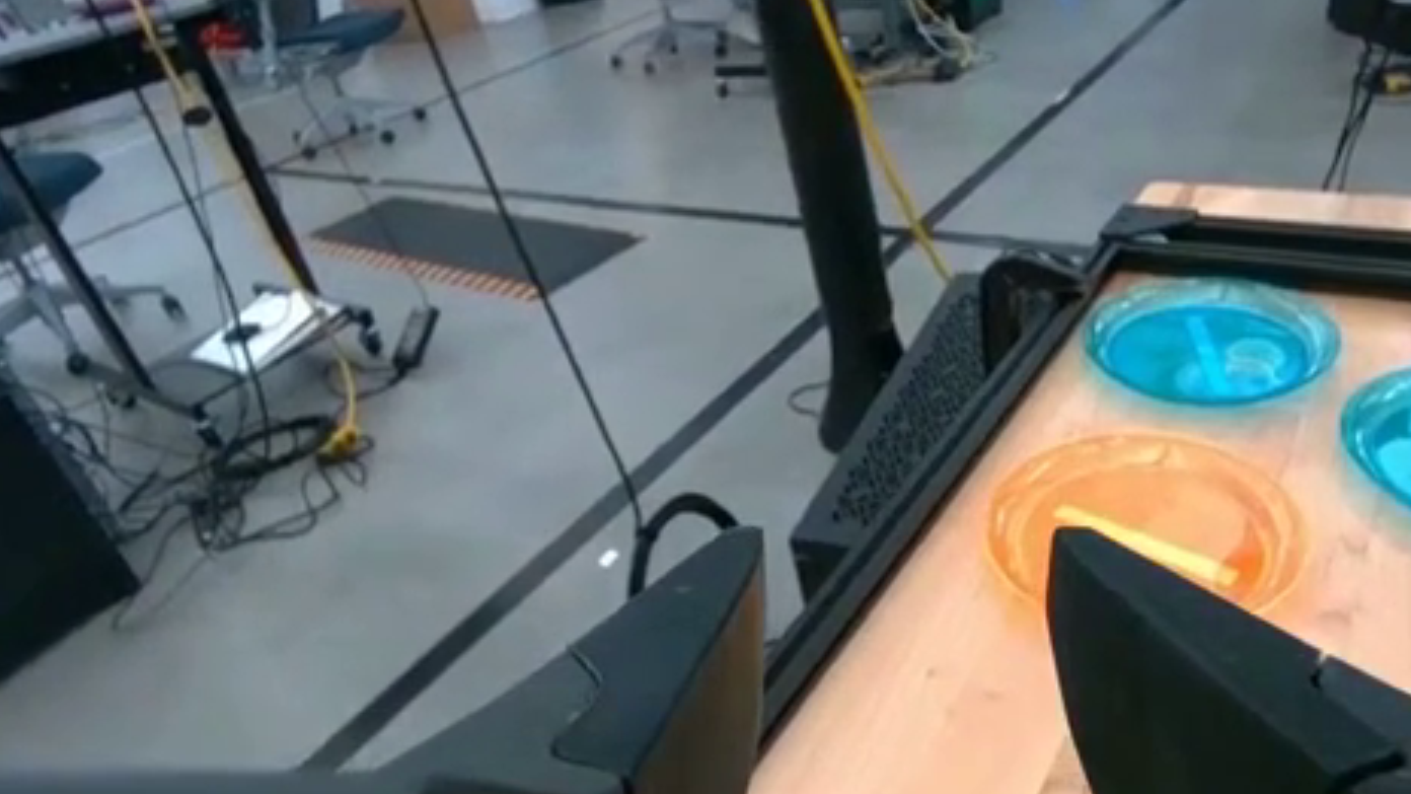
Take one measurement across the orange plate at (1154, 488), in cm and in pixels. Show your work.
Real span ≈ 15.4 cm
Edge pixels: (992, 512), (1299, 526)
Span in pixels = √((1299 - 992)² + (526 - 512)²) = 307 px
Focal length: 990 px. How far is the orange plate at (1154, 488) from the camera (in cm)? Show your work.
Depth = focal length × real span / span in pixels = 990 × 15.4 / 307 = 49.7 cm
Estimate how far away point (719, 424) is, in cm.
229.5
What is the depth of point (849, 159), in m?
1.750
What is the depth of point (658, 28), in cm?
591.8
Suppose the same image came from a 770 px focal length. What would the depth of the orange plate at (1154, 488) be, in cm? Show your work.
Depth = focal length × real span / span in pixels = 770 × 15.4 / 307 = 38.6 cm
